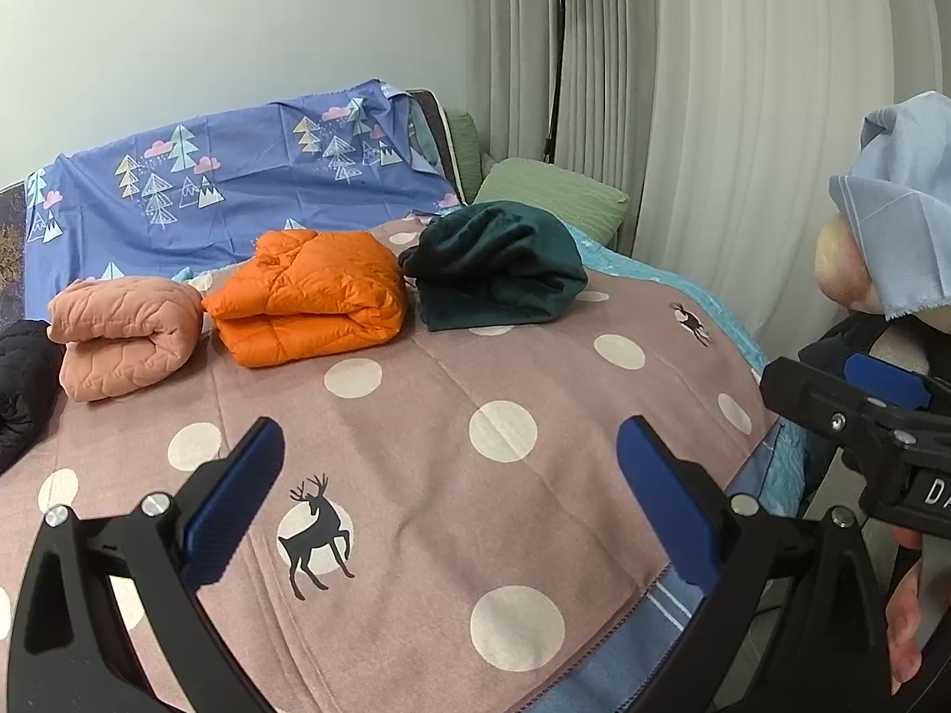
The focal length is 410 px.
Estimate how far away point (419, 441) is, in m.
0.386
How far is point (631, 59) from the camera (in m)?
0.888
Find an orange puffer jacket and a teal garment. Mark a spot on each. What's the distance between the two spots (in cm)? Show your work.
Orange puffer jacket: pixel (313, 293), depth: about 46.6 cm
Teal garment: pixel (494, 263), depth: about 55.2 cm
Difference in the image plane: about 22.6 cm
Depth difference = 55.2 - 46.6 = 8.6 cm
Distance = sqrt(difference in the image plane^2 + depth difference^2) = sqrt(22.6^2 + 8.6^2) = 24.2 cm
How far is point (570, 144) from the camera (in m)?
1.228
